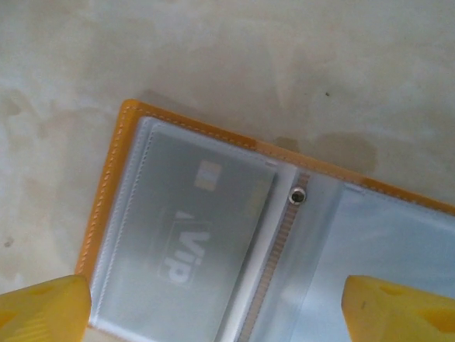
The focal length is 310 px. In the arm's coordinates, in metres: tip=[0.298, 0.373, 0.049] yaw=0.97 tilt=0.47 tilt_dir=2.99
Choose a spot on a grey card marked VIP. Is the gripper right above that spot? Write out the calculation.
Grey card marked VIP: pixel (185, 246)
Where the gripper would land: (232, 262)
Error right in the picture: about -0.020 m
Error up in the picture: about 0.006 m
Picture right, in the arm's axes = (cos(yaw), sin(yaw)) = (cos(0.97), sin(0.97)) = (0.565, 0.825)
Picture up, in the arm's axes = (-sin(yaw), cos(yaw)) = (-0.825, 0.565)
Move = error right * picture right + error up * picture up = -0.020 * (0.565, 0.825) + 0.006 * (-0.825, 0.565) = (-0.016, -0.013) m
New position = tip + move = (0.298, 0.373) + (-0.016, -0.013) = (0.282, 0.360) m
Distance to move = sqrt((-0.016)^2 + (-0.013)^2) = 0.021 m
Lined up (within 0.02 m)? 0.021 >= 0.02, so no
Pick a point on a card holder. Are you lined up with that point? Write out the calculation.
Card holder: pixel (300, 243)
Where the gripper would land: (232, 262)
Error right in the picture: about 0.026 m
Error up in the picture: about 0.008 m
Picture right, in the arm's axes = (cos(yaw), sin(yaw)) = (cos(0.97), sin(0.97)) = (0.565, 0.825)
Picture up, in the arm's axes = (-sin(yaw), cos(yaw)) = (-0.825, 0.565)
Move = error right * picture right + error up * picture up = 0.026 * (0.565, 0.825) + 0.008 * (-0.825, 0.565) = (0.008, 0.026) m
New position = tip + move = (0.298, 0.373) + (0.008, 0.026) = (0.306, 0.399) m
Distance to move = sqrt(0.008^2 + 0.026^2) = 0.027 m
Lined up (within 0.02 m)? 0.027 >= 0.02, so no
